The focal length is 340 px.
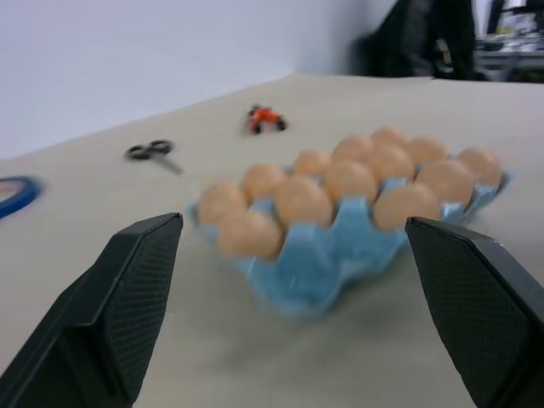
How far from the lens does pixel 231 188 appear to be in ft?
0.85

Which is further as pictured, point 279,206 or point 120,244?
point 279,206

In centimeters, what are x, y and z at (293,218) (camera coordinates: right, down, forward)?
(1.4, 0.8, 22.0)

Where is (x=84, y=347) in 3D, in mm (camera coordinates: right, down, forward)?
(-33, 25, 58)

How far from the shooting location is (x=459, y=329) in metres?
0.08

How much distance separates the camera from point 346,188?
237 millimetres

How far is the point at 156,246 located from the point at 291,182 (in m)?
0.16

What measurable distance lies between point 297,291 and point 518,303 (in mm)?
146

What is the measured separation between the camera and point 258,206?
0.24 m

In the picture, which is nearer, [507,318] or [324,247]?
[507,318]

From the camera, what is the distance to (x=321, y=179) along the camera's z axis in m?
0.26

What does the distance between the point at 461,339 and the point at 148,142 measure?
56.8 cm

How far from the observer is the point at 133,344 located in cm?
6.8

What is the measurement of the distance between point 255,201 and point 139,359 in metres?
0.19

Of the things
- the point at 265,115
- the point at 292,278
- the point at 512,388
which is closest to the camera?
the point at 512,388

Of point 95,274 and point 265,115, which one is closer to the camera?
point 95,274

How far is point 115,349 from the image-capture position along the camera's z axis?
62mm

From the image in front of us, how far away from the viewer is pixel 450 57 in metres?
1.03

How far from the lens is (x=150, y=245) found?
78 millimetres

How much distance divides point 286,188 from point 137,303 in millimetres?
167

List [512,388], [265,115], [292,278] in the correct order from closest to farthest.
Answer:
[512,388] < [292,278] < [265,115]

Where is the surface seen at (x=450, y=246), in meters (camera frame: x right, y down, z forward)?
(0.043, 0.010, 0.081)

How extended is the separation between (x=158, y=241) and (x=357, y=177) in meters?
0.18
